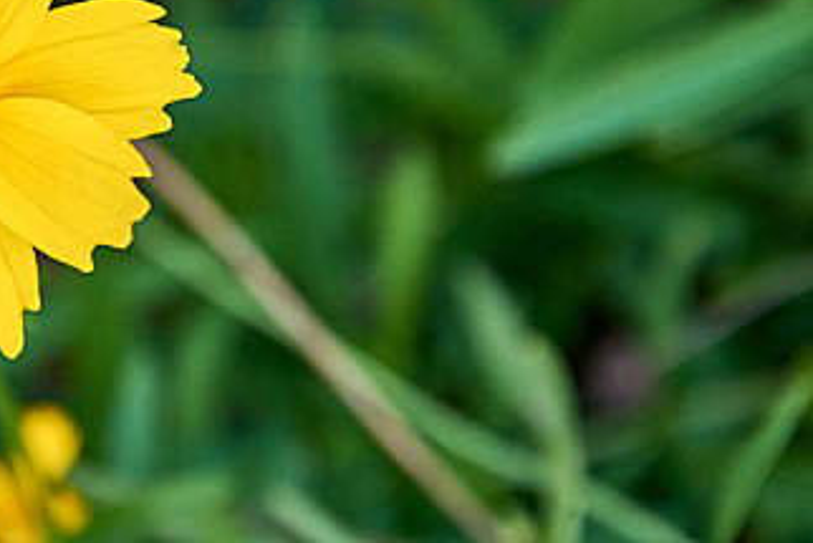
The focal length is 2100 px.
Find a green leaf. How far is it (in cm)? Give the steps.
Location: (405, 251)
Edge pixels: (395, 364), (415, 147)
Apparent span = √((415 − 395)² + (364 − 147)²) = 218 px
True span ≈ 3.5 cm
Depth = focal length × true span / apparent span = 2100 × 3.5 / 218 = 33.7 cm
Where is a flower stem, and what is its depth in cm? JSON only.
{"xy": [3, 410], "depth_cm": 24.3}
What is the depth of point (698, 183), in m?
0.359
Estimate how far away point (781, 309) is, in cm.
37.0
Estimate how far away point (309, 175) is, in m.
0.353
